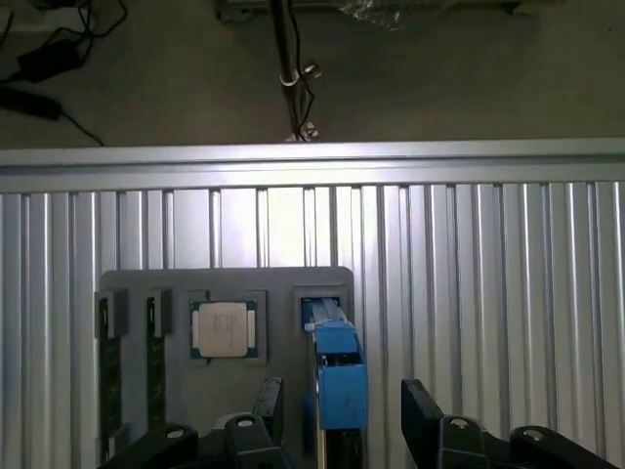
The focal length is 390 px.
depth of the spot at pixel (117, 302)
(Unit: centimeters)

~29.1 centimeters

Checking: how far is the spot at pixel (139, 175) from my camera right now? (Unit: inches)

~12.6 inches

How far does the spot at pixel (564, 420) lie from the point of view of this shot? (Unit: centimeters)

~31.6 centimeters

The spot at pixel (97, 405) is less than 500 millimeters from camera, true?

yes

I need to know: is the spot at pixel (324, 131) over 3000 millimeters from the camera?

no

